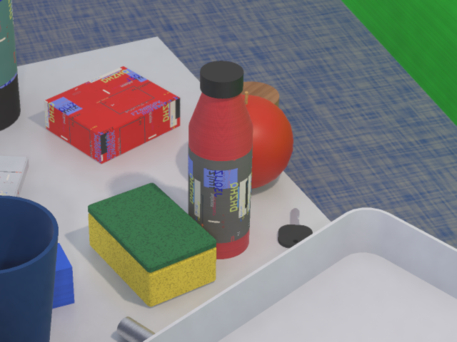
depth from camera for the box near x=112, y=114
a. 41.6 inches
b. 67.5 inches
a. 41.6 inches

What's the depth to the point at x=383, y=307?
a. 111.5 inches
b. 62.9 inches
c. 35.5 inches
c. 35.5 inches

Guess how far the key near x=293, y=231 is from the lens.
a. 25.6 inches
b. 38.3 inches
b. 38.3 inches

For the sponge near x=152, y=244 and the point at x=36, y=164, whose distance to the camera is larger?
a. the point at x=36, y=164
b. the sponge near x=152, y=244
a. the point at x=36, y=164

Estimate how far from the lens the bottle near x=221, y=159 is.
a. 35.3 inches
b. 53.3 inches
a. 35.3 inches

